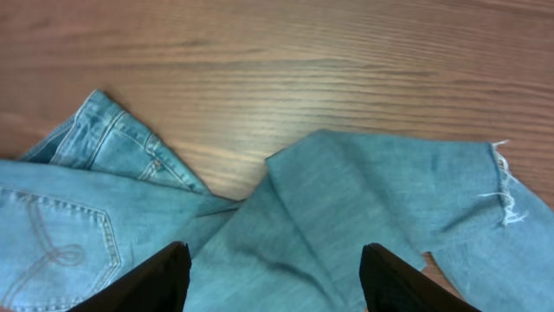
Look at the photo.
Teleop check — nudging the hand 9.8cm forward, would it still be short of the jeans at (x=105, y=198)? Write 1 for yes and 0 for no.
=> 1
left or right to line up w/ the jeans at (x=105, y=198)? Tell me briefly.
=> Confirmed: left.
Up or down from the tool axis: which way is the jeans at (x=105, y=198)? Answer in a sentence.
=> Move the gripper down.
